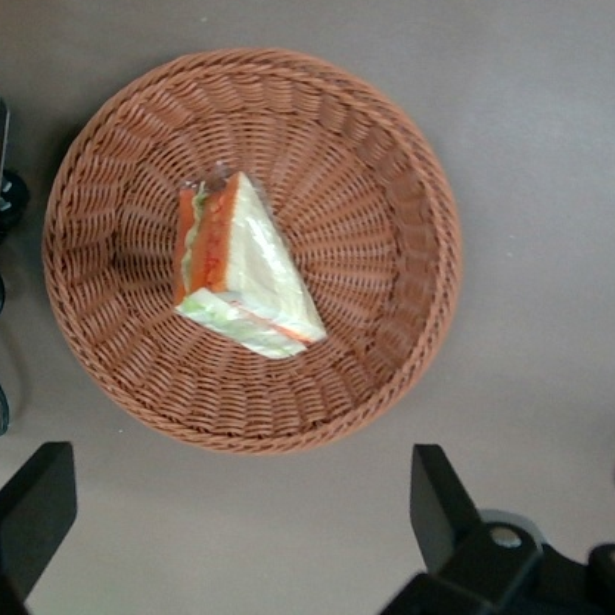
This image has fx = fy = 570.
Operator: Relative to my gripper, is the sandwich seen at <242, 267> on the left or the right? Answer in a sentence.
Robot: For alignment with the sandwich seen at <242, 267>, the direction of travel is left.
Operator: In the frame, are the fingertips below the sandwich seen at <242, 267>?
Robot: Yes.
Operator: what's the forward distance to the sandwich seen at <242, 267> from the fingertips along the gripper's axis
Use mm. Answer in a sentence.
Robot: Counting only the direction the gripper points, the sandwich seen at <242, 267> is ahead of the jaw tips by 184 mm.
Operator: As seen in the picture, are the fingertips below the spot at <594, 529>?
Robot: No.
